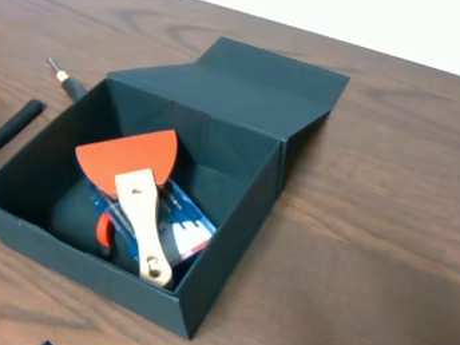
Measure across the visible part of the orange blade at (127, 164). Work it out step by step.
True size ≈ 8.5 cm
Opposite edges: (84, 173), (176, 156)
Size in the image = √((176 - 84)² + (173 - 156)²) = 94 px
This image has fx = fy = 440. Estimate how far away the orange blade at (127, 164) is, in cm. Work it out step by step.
Distance = focal length × true size / size in the image = 440 × 8.5 / 94 = 39.8 cm
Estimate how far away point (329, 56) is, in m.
0.611
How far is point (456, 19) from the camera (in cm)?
54.9
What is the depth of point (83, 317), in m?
0.369
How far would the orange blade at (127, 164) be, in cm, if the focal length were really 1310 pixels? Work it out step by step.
Distance = focal length × true size / size in the image = 1310 × 8.5 / 94 = 118.5 cm
